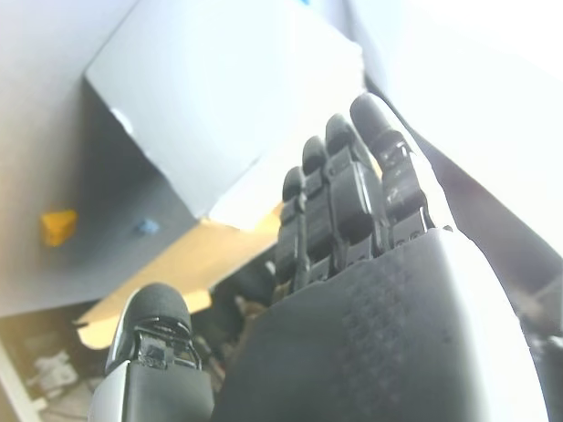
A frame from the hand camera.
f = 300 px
Prompt: From this vantage point, how far off is the surface at (x=48, y=37)? [metres]
Response: 0.225

Prompt: Is the surface at (x=88, y=20) nearer to the point the photo was taken from than the surface at (x=495, y=202)?
Response: Yes

Prompt: Estimate the true distance between the surface at (x=506, y=202) and the surface at (x=493, y=88). [metres]
Response: 0.207

Prompt: What depth does the camera see the surface at (x=506, y=202) at? [metres]
Response: 0.446

Prompt: From this vantage point, how far off is the surface at (x=493, y=88)? [metres]
Response: 0.327

Prompt: Find the distance between the surface at (x=54, y=182) and the camera. [metres]
Response: 0.314

Prompt: please estimate depth for the surface at (x=425, y=13)
[metres]
Response: 0.306

